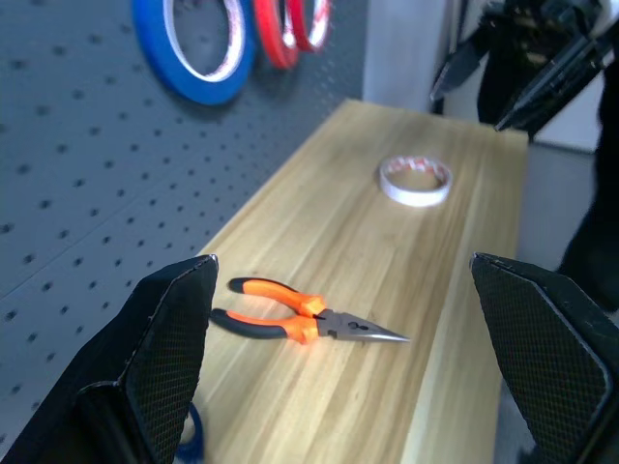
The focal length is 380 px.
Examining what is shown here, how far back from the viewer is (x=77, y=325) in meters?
0.273

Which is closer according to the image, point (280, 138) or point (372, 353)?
point (372, 353)

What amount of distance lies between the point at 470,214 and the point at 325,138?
0.737 feet

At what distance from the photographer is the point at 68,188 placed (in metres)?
0.238

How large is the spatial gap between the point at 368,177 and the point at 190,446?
33.9 cm

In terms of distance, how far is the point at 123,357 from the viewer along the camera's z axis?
6.0 cm

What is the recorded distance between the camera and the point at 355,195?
0.437m

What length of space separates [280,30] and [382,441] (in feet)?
1.100

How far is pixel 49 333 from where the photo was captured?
0.839ft

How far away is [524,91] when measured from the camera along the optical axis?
22.5cm

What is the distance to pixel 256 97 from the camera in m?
0.407

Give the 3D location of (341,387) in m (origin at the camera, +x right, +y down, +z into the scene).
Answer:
(0.024, 0.109, 0.270)

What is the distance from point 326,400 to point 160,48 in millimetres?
262

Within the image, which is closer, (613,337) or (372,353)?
(613,337)

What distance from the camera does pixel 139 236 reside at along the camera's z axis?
309 millimetres

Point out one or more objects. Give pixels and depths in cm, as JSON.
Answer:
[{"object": "dark grey pegboard", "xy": [68, 164], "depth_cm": 23.2}]

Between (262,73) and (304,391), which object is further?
(262,73)

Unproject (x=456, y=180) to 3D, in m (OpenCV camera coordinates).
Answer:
(0.179, -0.067, 0.460)
